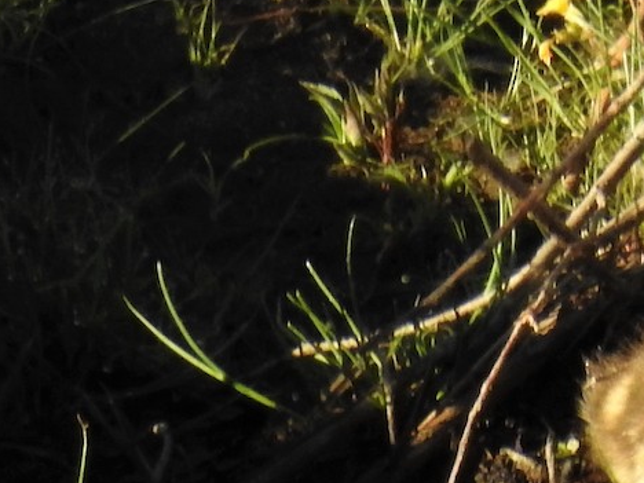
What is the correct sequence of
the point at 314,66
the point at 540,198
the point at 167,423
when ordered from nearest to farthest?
the point at 540,198 → the point at 167,423 → the point at 314,66

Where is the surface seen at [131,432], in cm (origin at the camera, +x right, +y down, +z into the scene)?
(-43, 43, 478)

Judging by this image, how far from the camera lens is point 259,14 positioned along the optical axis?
231 inches

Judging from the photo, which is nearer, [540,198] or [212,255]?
[540,198]

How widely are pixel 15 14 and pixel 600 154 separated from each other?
163 cm

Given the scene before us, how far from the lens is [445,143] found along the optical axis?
217 inches

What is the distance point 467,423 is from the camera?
434 cm

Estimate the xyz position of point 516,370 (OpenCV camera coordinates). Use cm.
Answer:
(43, 29, 463)

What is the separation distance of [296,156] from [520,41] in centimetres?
72

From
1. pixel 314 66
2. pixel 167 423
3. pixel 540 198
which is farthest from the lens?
pixel 314 66

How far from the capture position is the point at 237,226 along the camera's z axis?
5.39m

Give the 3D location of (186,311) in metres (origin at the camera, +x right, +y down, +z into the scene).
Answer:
(-0.33, 0.17, 5.11)

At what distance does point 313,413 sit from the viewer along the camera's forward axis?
4746 mm

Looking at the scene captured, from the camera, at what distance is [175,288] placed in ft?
17.0

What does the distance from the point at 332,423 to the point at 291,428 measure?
15cm

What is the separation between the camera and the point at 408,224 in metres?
5.36

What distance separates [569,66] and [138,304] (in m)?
1.25

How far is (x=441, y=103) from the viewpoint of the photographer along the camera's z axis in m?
5.68

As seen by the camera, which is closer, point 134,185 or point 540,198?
point 540,198

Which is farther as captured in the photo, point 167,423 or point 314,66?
point 314,66

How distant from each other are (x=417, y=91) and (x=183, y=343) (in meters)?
1.14

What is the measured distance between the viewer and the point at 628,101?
4.12 metres

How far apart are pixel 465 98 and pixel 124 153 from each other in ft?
3.04
